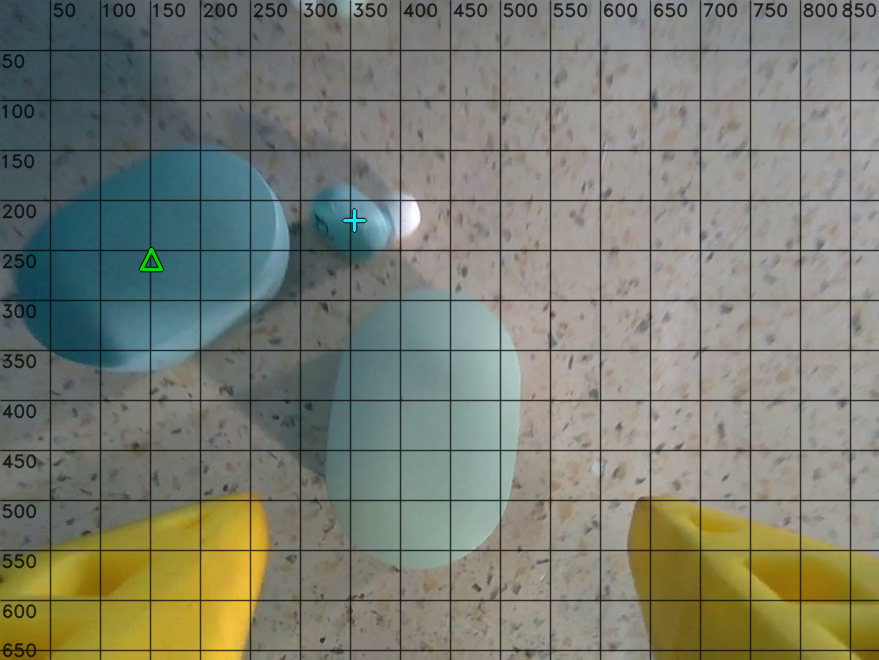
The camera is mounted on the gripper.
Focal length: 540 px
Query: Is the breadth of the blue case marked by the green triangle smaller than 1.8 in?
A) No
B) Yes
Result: A)
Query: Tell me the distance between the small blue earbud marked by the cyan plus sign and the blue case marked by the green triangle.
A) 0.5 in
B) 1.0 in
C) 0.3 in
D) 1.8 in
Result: D)
